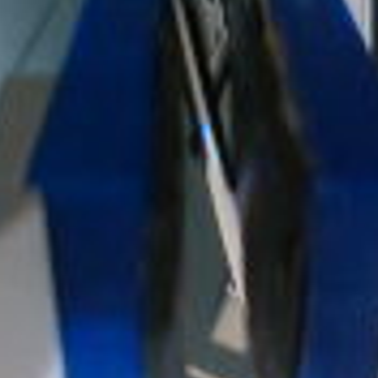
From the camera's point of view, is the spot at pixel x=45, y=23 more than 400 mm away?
No

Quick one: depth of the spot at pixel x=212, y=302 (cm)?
About 16.9 cm

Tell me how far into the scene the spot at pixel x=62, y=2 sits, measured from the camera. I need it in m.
About 0.168 m

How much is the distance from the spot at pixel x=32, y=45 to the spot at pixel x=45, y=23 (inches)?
About 0.3 in

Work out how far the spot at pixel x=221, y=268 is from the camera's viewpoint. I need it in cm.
About 17.3 cm

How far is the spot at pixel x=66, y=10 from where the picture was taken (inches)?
About 6.7 in

